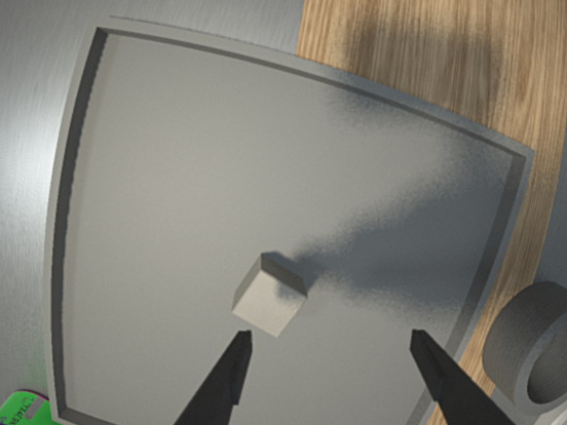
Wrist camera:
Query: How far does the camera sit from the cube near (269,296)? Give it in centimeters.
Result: 18.4 cm
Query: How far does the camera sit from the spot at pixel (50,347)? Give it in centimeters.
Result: 19.9 cm
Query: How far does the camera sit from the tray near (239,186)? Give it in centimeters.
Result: 20.2 cm
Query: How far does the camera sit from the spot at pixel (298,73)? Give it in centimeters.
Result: 18.6 cm
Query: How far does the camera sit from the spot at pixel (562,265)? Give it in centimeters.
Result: 23.2 cm
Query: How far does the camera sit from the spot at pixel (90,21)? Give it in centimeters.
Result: 16.4 cm
